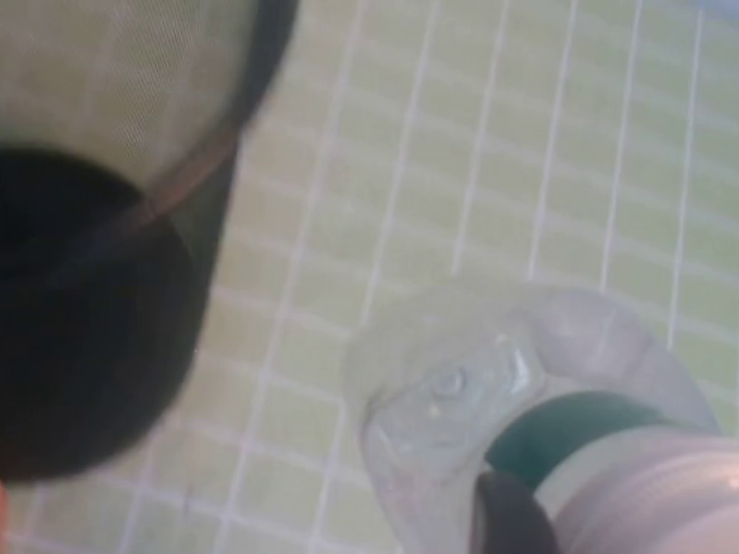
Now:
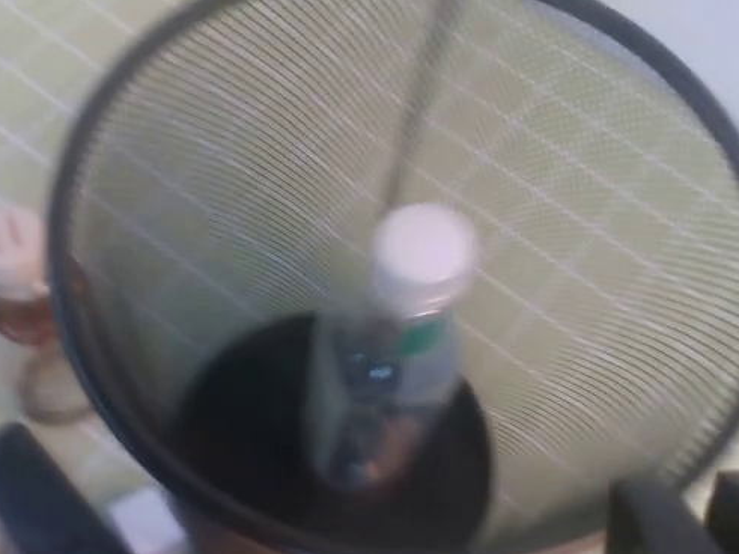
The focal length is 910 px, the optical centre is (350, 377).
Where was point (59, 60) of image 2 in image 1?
out of view
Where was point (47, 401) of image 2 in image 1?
out of view
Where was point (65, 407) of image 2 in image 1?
out of view
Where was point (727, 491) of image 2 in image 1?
on the gripper
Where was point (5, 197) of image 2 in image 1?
out of view
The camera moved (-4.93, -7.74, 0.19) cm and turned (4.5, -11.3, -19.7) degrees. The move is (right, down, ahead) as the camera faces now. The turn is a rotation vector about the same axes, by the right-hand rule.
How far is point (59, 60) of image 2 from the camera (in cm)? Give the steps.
In image 1: out of view, so can't triangulate
Depth by eye ≈ 64.3 cm
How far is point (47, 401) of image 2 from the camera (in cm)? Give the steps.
In image 1: out of view, so can't triangulate
Depth by eye ≈ 51.0 cm
